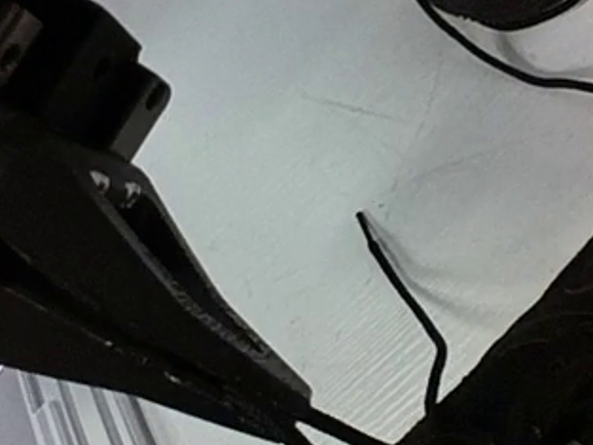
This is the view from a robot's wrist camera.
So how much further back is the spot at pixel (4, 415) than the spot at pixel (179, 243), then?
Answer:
About 28.5 centimetres
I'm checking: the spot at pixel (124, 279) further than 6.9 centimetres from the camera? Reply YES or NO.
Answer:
YES
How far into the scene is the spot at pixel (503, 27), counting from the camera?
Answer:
About 29.4 centimetres
